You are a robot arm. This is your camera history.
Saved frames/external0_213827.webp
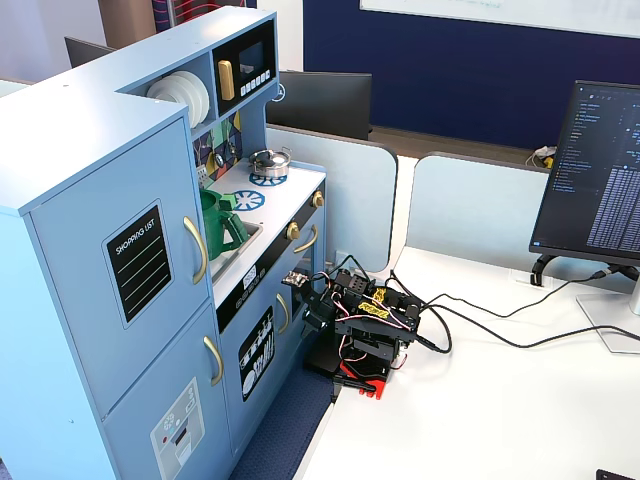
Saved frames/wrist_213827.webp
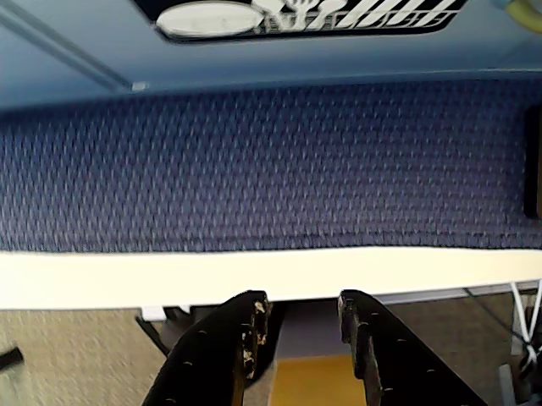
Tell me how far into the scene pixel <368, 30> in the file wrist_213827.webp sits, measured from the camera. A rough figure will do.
Roughly 25 cm from the viewpoint.
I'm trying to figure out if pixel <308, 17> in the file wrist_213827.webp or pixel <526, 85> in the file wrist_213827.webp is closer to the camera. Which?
The closer one is pixel <308, 17> in the file wrist_213827.webp.
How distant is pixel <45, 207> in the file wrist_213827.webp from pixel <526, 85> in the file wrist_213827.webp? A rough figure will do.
Approximately 30 cm.
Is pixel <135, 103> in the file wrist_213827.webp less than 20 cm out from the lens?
no
